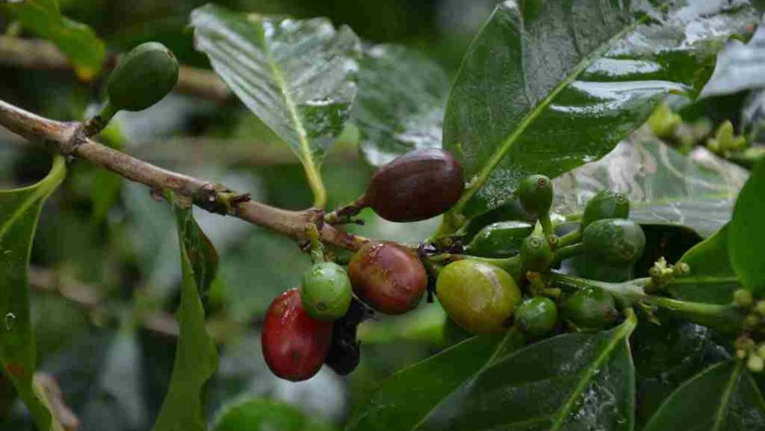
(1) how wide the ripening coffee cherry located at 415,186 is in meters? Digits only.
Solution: 0.010
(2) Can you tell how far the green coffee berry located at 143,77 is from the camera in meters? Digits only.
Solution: 0.221
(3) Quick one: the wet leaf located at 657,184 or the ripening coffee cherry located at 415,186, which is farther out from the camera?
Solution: wet leaf
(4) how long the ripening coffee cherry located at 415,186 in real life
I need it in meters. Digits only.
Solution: 0.016
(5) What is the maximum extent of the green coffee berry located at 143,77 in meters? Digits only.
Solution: 0.013
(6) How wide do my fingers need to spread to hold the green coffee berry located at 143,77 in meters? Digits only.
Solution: 0.009
